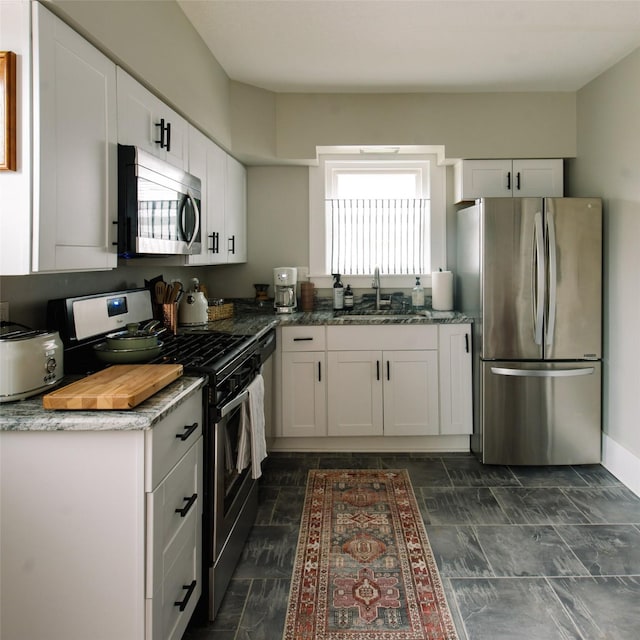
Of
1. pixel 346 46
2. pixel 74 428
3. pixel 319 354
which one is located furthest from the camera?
pixel 319 354

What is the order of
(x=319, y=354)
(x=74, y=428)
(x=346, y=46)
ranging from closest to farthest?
(x=74, y=428) → (x=346, y=46) → (x=319, y=354)

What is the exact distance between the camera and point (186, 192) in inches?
102

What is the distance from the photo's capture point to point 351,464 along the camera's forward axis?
3590 millimetres

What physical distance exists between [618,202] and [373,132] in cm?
168

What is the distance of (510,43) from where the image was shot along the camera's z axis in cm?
305

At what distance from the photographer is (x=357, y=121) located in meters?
3.96

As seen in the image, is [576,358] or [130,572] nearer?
[130,572]

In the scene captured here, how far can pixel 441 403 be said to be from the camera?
12.3 feet

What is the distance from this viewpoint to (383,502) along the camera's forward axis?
2990 mm

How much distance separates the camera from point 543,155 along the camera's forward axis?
3.91 meters

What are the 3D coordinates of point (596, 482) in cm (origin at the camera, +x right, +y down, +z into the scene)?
(163, 96, 326)

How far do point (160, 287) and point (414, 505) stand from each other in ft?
5.86

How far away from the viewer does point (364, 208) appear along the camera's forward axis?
4.36 meters

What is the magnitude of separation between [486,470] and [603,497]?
0.67 m

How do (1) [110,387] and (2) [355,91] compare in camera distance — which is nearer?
(1) [110,387]

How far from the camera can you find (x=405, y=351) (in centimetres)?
371

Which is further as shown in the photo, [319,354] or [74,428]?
[319,354]

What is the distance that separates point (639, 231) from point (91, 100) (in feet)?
9.30

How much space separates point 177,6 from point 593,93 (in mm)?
2677

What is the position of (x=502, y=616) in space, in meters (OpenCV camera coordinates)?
(0.66, 1.08, 2.01)

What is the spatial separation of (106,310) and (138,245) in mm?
478

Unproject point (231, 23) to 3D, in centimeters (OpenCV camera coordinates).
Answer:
(-45, -151, 281)
